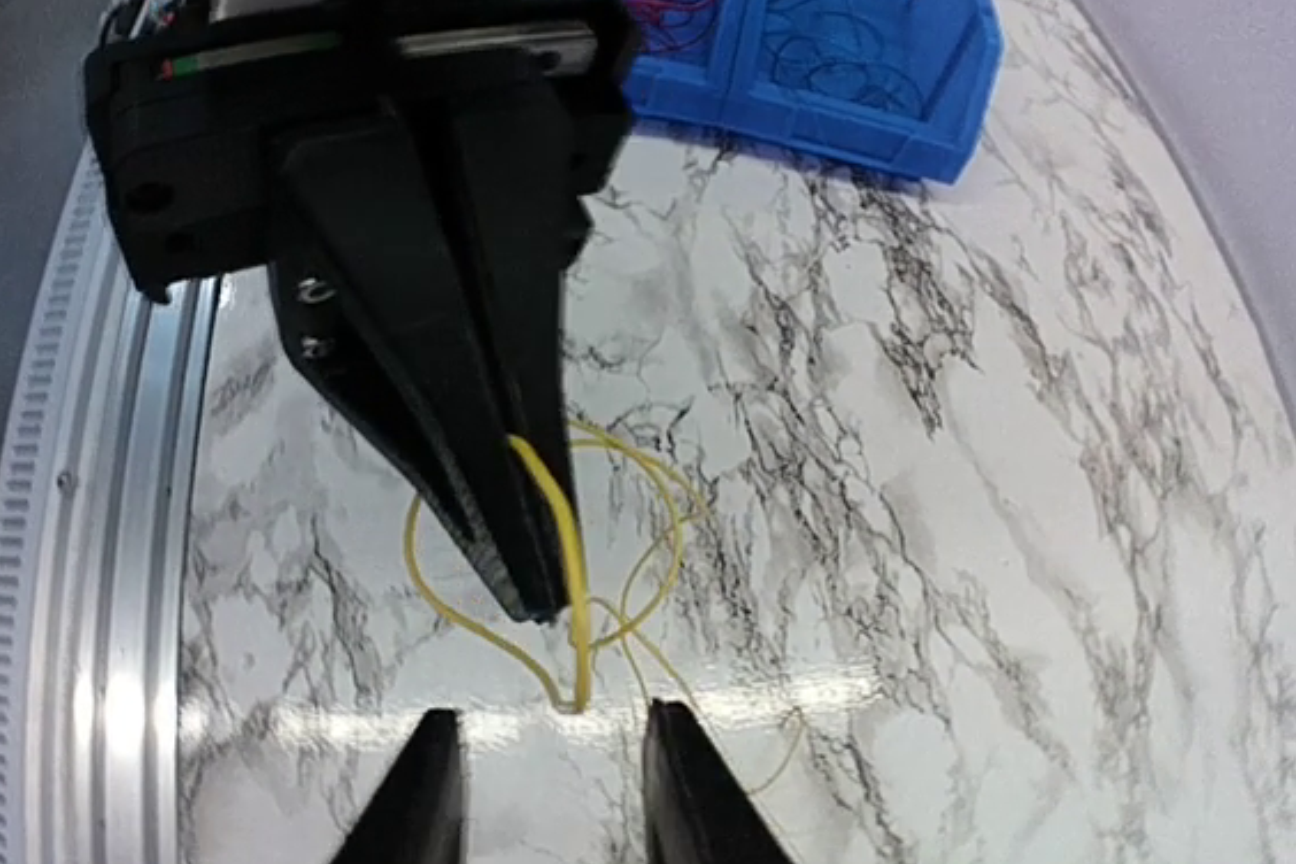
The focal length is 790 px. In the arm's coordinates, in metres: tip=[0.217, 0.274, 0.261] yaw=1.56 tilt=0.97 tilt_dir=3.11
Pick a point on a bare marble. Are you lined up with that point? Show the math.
Bare marble: pixel (973, 417)
Where the gripper would land, going straight down: (534, 747)
Offset right in the image ≈ 0.239 m
Offset up in the image ≈ 0.152 m
Image right, in the arm's axes = (cos(yaw), sin(yaw)) = (cos(1.56), sin(1.56)) = (0.011, 1.000)
Image up, in the arm's axes = (-sin(yaw), cos(yaw)) = (-1.000, 0.011)
Move = offset right × image right + offset up × image up = 0.239 × (0.011, 1.000) + 0.152 × (-1.000, 0.011) = (-0.149, 0.241) m
New position = tip + move = (0.217, 0.274) + (-0.149, 0.241) = (0.068, 0.515) m
Length of the move = √((-0.149)² + 0.241²) = 0.283 m
Lined up (within 0.02 m)? 0.283 ≥ 0.02, so no
